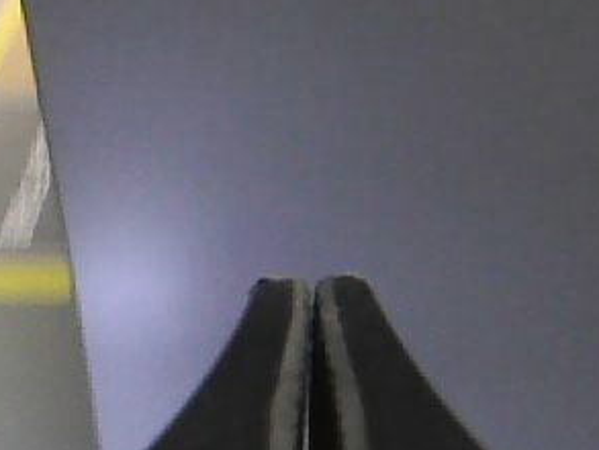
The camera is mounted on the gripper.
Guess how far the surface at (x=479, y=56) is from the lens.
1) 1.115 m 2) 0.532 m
2
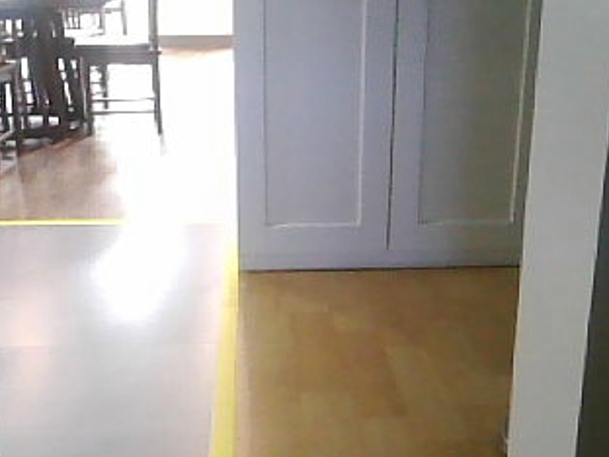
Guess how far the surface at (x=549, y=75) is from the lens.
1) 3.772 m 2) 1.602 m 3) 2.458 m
2
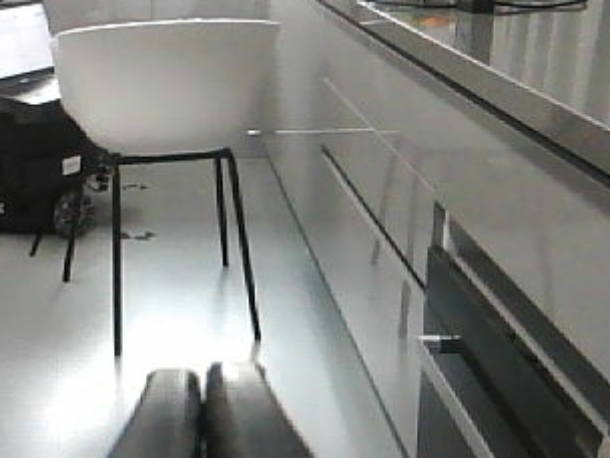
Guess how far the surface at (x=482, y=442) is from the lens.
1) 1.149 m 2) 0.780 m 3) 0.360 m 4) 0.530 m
1
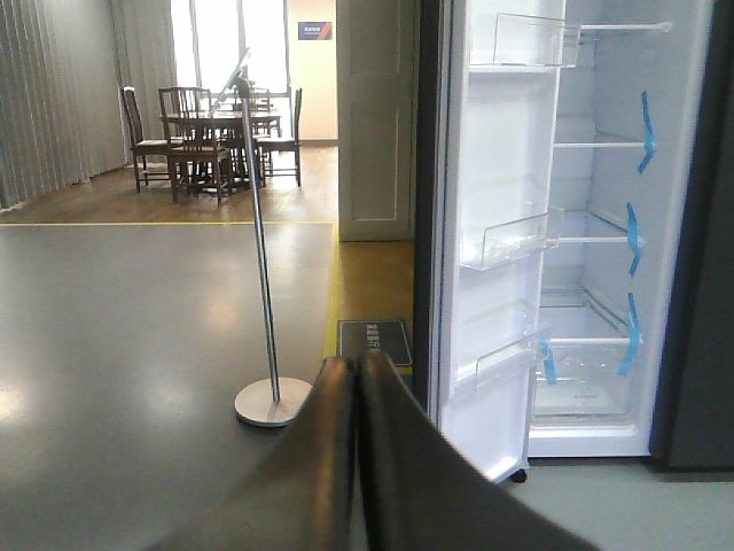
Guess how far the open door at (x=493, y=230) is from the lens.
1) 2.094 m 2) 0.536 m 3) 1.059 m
3
